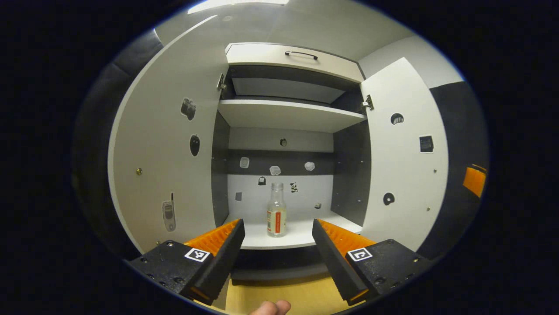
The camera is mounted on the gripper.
**What is the true 3D distance from the point at (234, 200) to the dark handle @ (314, 57)?**
Straight line: 689 mm.

**Is the dark handle @ (314, 57) nearer than 170 mm to the camera or not?**
No

**distance camera the point at (381, 151)**
Somewhere near 318 mm.

**Range to the point at (368, 127)?**
383 mm or so.

